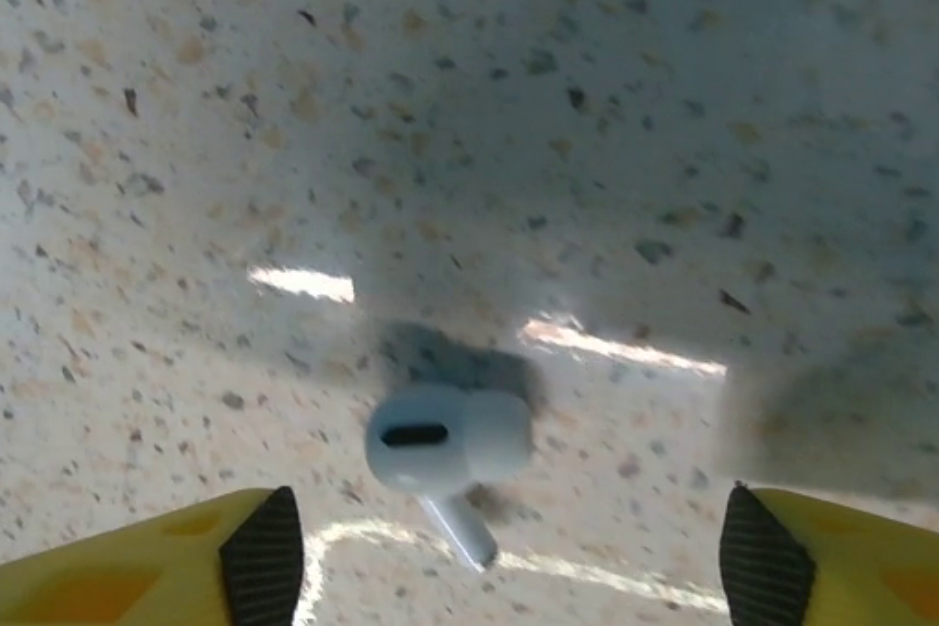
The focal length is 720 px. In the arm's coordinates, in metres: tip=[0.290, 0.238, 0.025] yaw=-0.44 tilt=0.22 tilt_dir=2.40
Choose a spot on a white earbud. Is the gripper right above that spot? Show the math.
White earbud: at (437, 439)
Spot straight below the gripper: (529, 458)
Gap right in the image ≈ -0.010 m
Gap up in the image ≈ 0.011 m
Image right, in the arm's axes = (cos(yaw), sin(yaw)) = (cos(-0.44), sin(-0.44)) = (0.905, -0.426)
Image up, in the arm's axes = (-sin(yaw), cos(yaw)) = (0.426, 0.905)
Move = gap right · image right + gap up · image up = -0.010 · (0.905, -0.426) + 0.011 · (0.426, 0.905) = (-0.004, 0.014) m
Target = tip + move = (0.290, 0.238) + (-0.004, 0.014) = (0.286, 0.252) m
Distance to move = √((-0.004)² + 0.014²) = 0.015 m
Lined up (within 0.02 m)? 0.015 < 0.02, so yes
